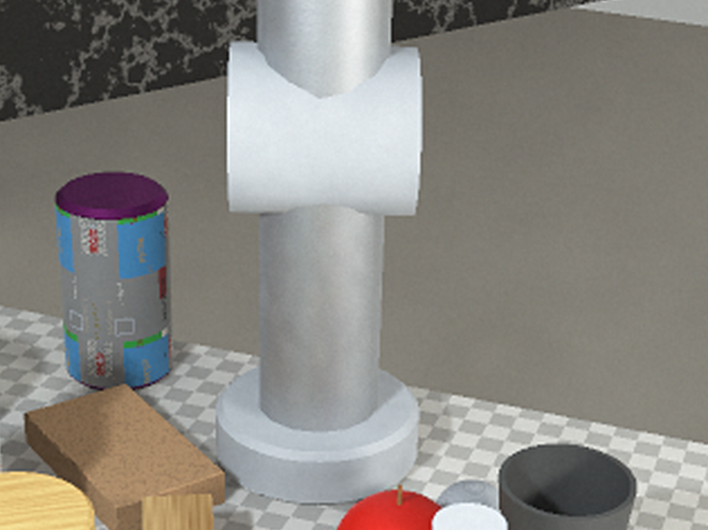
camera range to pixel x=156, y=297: 94.5 cm
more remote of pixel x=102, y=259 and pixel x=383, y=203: pixel x=102, y=259
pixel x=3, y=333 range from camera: 102.8 cm
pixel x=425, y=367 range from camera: 295.4 cm
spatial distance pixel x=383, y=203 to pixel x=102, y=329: 22.8 cm
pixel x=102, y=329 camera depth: 93.9 cm
